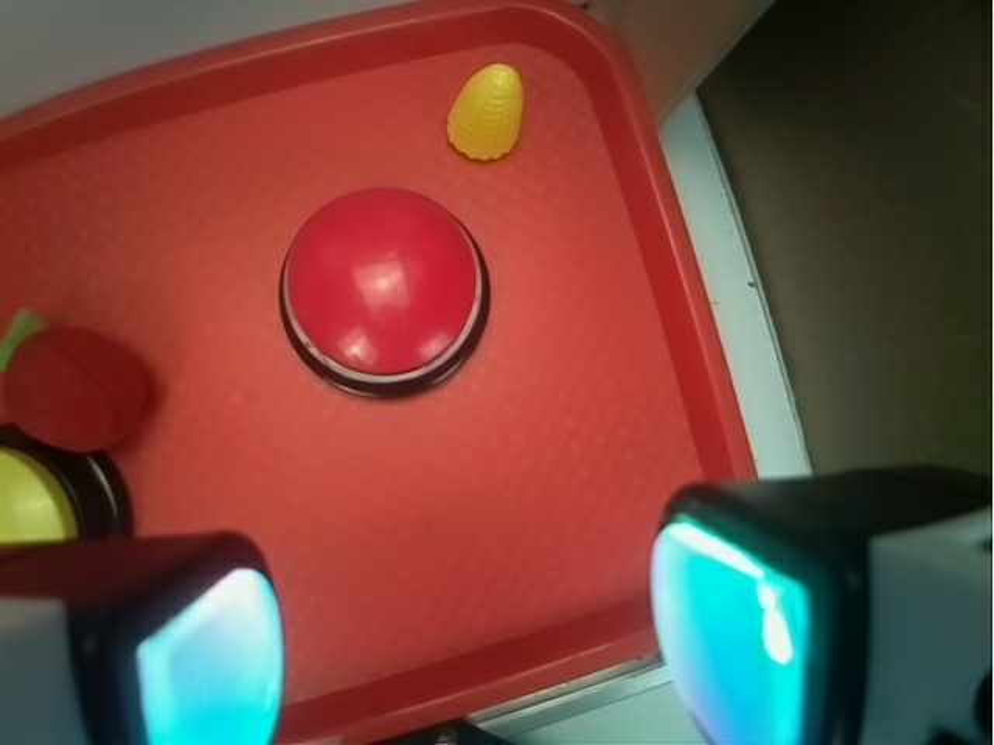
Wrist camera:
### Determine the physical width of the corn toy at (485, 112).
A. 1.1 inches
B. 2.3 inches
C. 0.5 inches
A.

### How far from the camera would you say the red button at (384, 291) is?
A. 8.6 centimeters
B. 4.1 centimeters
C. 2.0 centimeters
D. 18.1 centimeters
D.

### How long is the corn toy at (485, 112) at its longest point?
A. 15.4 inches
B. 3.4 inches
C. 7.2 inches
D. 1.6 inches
D.

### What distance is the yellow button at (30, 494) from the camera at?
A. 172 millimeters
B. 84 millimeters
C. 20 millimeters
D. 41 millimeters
A.

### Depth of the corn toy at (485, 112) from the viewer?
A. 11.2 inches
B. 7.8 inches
B.

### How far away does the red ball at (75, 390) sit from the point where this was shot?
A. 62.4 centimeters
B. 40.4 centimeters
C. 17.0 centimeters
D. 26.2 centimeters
C.

